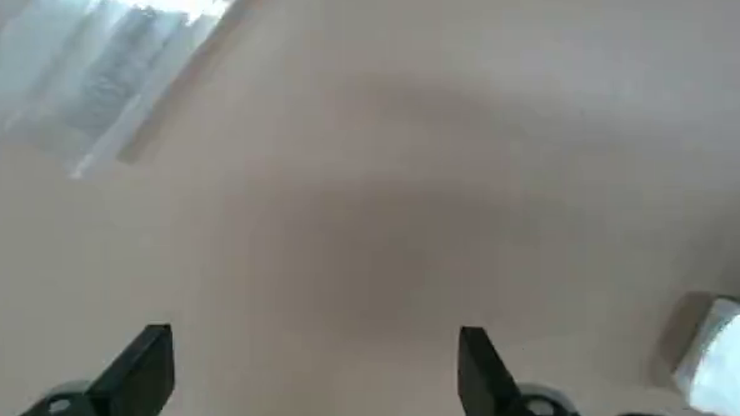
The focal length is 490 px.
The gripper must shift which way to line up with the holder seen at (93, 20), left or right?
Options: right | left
left
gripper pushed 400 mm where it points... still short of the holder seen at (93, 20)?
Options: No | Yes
No
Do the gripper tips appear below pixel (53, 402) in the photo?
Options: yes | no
no
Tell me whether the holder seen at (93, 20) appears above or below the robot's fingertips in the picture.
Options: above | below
above
